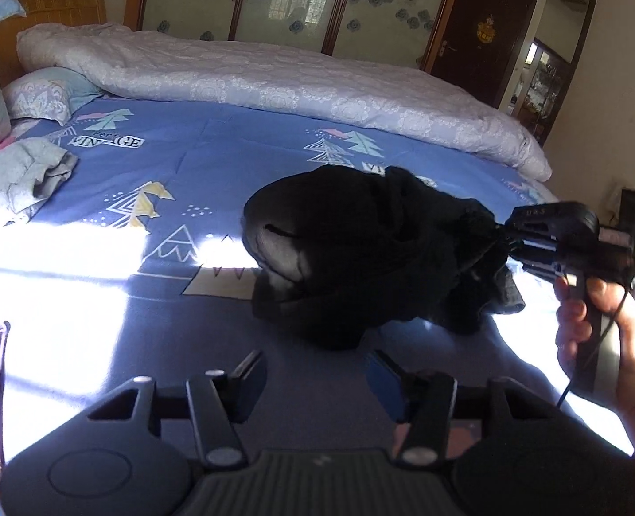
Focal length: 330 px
- Give the depth of the spot at pixel [115, 276] relative to the camera. Use centimeters. Just the number.
= 28.1
- Depth of the dark wooden door from the viewer, in centimeters? Just the number. (Use "skip" if it's out of view.)
= 197.6
- Estimate depth: the blue patterned bedsheet at [208, 163]. Use centimeters. Just the number. (Use "skip" if it's out of view.)
= 49.5
- does the camera sit more than 50 cm from the pale quilt at [269, 82]
(Use "skip" if it's out of view.)
= yes
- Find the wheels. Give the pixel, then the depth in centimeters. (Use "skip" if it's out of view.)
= skip
- What is the depth value of the spot at pixel [90, 95], in centimeters? Just the number.
= 68.7
